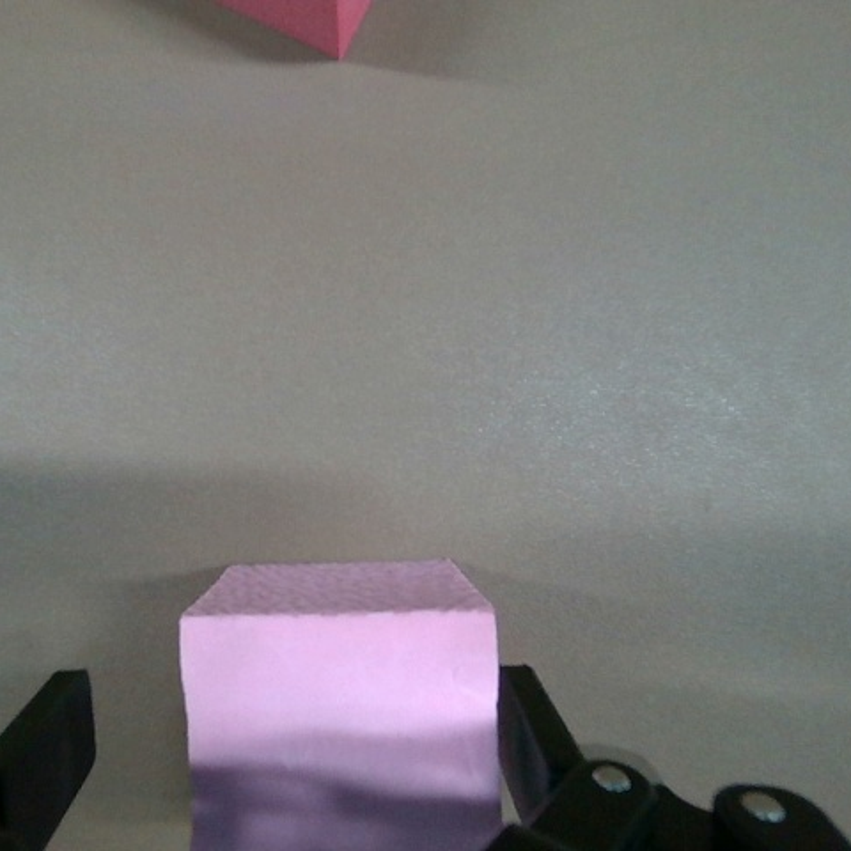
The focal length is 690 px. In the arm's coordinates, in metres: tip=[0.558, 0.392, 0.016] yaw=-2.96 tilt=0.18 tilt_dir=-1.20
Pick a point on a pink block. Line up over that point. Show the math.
Pink block: pixel (337, 701)
Going straight down, the gripper lands at: (296, 678)
Error right in the picture: about 0.012 m
Error up in the picture: about 0.009 m (measured in the arm's xy plane; from this camera angle, the point appears below the landing spot)
Picture right, in the arm's axes = (cos(yaw), sin(yaw)) = (cos(-2.96), sin(-2.96)) = (-0.984, -0.181)
Picture up, in the arm's axes = (-sin(yaw), cos(yaw)) = (0.181, -0.984)
Move = error right * picture right + error up * picture up = 0.012 * (-0.984, -0.181) + 0.009 * (0.181, -0.984) = (-0.010, -0.011) m
Target = tip + move = (0.558, 0.392) + (-0.010, -0.011) = (0.548, 0.381) m
Distance to move = sqrt((-0.010)^2 + (-0.011)^2) = 0.015 m
Lined up before moving (within 0.02 m)? 0.015 < 0.02, so yes
